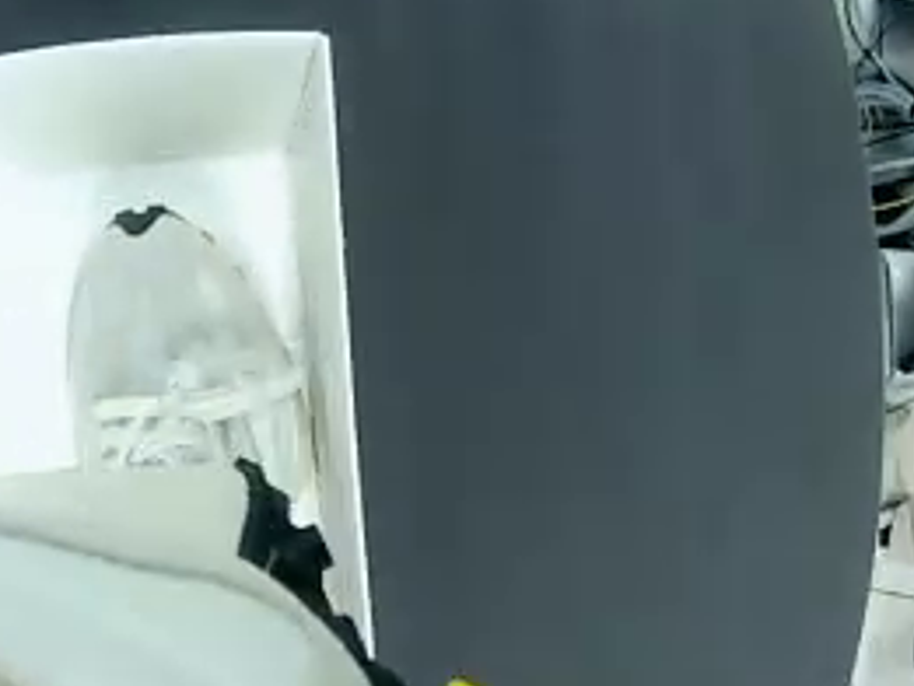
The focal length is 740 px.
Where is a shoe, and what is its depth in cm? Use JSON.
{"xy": [180, 358], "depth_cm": 28.8}
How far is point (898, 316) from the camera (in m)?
0.931
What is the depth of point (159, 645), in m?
0.075
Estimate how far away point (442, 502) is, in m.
0.389
